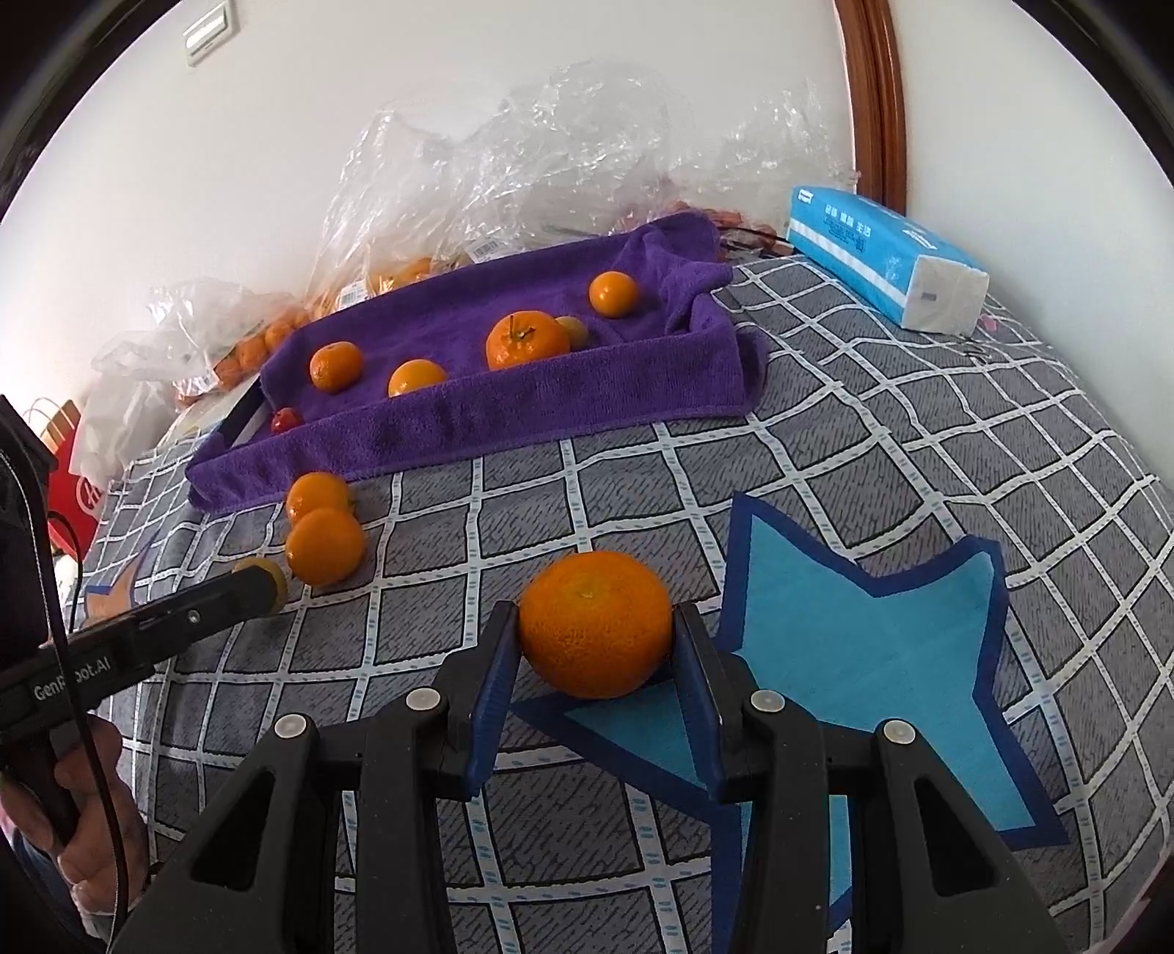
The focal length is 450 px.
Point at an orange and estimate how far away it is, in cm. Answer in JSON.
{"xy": [596, 624], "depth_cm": 10.0}
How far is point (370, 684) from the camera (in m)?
0.128
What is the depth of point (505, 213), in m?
0.338
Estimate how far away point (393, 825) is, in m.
0.046
